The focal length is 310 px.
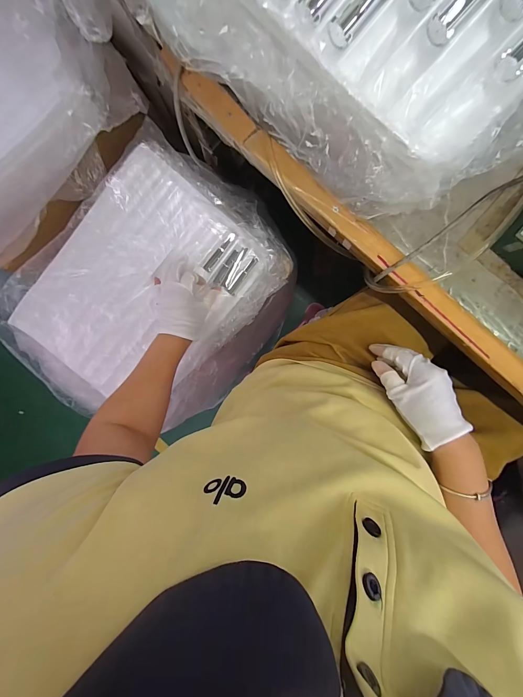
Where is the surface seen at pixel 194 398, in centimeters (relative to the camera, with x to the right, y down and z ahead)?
(-14.5, 10.9, 66.9)

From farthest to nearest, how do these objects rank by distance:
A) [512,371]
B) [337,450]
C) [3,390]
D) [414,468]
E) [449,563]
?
[3,390]
[512,371]
[414,468]
[337,450]
[449,563]

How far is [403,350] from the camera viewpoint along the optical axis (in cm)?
38.6

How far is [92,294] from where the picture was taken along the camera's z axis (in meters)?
0.597

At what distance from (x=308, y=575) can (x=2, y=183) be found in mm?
668

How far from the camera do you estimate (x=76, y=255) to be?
22.72 inches

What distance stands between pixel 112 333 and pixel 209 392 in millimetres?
236

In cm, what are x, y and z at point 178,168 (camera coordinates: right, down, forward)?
(-14.8, -32.0, 54.7)

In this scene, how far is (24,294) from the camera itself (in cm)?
58.2

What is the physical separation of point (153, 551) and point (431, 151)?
1.102 ft

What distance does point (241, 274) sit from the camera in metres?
0.560

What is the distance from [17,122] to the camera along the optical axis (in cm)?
46.5

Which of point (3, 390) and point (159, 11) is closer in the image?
point (159, 11)

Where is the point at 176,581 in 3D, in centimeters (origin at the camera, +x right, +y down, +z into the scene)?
(-4.2, 11.4, 15.1)

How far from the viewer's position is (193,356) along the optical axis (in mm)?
577

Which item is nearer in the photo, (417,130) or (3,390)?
(417,130)

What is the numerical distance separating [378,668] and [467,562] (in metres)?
0.093

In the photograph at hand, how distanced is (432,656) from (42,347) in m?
0.693

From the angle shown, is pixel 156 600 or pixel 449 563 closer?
pixel 156 600

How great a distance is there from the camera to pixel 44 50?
1.355 feet

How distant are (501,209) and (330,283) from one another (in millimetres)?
638

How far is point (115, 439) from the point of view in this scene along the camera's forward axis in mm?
370

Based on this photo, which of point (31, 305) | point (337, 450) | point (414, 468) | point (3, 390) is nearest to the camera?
point (337, 450)
